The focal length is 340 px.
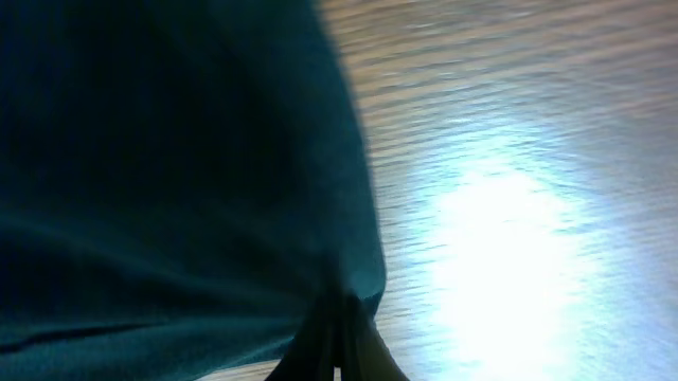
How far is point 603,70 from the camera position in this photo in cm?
7.9

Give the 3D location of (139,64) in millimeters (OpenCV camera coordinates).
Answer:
(-42, -27, 72)

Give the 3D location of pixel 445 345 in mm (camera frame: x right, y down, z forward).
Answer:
(35, 51, 111)

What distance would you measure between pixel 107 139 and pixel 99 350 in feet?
0.223

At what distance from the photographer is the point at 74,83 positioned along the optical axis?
0.240 feet

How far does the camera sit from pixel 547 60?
0.252ft

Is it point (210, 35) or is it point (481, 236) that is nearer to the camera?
point (210, 35)

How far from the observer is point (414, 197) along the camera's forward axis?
3.48 inches

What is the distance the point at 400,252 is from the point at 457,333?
38 millimetres

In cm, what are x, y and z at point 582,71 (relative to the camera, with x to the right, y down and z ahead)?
(5.7, -2.7, 7.8)

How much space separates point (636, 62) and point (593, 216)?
0.132 feet

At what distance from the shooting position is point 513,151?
8.5cm

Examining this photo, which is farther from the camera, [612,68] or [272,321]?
[272,321]

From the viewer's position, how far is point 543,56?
7.6 cm

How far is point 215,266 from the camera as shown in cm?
9.3

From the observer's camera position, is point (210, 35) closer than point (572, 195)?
Yes

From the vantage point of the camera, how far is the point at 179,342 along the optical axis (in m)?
0.103

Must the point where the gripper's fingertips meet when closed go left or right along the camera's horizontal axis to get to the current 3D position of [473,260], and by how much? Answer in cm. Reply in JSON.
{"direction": "right", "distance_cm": 3.9}

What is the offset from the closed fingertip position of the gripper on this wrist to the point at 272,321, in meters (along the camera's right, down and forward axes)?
(-0.019, 0.004, 0.007)

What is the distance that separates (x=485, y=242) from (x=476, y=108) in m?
0.038

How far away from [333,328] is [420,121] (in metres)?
0.051

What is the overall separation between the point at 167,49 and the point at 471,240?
88mm

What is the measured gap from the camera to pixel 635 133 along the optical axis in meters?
0.086

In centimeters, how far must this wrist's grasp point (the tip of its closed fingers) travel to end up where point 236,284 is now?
2.9

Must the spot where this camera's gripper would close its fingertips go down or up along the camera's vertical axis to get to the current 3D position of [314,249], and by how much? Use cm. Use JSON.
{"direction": "up", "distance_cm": 1.9}
